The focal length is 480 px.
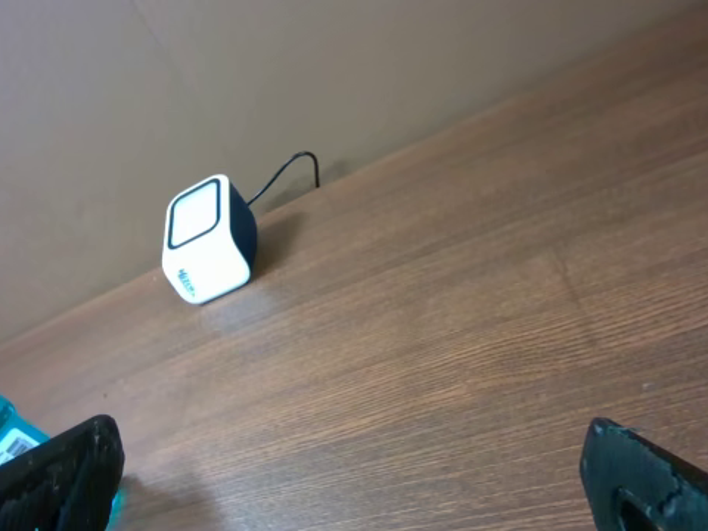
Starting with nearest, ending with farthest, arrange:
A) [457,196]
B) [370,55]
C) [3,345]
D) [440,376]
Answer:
1. [440,376]
2. [457,196]
3. [370,55]
4. [3,345]

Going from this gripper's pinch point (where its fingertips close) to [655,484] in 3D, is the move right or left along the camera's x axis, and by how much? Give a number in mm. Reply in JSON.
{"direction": "right", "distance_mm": 47}

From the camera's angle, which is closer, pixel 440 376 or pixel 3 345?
pixel 440 376

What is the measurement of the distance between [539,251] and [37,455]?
323 mm

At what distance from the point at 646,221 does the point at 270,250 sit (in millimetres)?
376

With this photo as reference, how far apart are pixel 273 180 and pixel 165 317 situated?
21.2 cm

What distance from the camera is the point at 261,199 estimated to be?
65.9 cm

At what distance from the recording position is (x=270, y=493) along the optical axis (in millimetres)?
291

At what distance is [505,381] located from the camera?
27.2 centimetres

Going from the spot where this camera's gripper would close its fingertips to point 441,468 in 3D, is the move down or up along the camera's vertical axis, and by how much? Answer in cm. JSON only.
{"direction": "down", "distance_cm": 7.2}

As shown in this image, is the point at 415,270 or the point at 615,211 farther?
the point at 415,270

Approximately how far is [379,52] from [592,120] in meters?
0.253

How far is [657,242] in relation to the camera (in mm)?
294

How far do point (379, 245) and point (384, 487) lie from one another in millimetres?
232

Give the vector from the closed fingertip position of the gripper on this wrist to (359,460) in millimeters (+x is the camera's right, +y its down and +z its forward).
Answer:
(4, 79, 183)

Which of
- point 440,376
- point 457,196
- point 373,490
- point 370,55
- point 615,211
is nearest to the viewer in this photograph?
point 373,490

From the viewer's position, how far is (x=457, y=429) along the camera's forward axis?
0.263 m

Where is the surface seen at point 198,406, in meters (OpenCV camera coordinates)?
(-0.128, 0.116, 0.392)

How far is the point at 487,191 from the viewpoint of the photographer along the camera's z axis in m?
0.427

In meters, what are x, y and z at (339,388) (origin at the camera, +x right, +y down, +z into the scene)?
(-0.010, 0.085, 0.331)

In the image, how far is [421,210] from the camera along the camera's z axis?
1.502 ft

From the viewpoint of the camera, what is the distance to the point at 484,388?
0.903ft

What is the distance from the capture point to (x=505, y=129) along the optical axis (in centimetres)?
50.2

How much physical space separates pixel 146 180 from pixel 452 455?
55.4 centimetres

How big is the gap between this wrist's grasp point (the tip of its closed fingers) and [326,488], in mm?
203

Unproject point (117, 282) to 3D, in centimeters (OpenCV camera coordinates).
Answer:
(-36.6, 2.6, 73.7)

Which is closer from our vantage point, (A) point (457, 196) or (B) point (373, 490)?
(B) point (373, 490)
